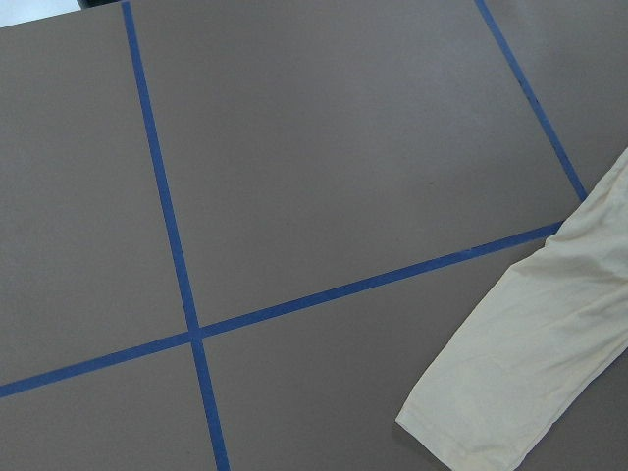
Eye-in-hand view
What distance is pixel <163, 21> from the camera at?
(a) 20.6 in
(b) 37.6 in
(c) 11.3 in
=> (a) 20.6 in
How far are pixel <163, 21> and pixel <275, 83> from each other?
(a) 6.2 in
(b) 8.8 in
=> (a) 6.2 in
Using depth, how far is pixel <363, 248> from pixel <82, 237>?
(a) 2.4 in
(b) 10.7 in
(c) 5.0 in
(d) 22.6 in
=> (b) 10.7 in
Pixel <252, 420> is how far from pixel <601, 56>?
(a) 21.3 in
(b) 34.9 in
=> (a) 21.3 in
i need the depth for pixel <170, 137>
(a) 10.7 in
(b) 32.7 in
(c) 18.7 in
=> (c) 18.7 in
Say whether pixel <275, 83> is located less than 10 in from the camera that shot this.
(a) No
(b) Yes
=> (a) No
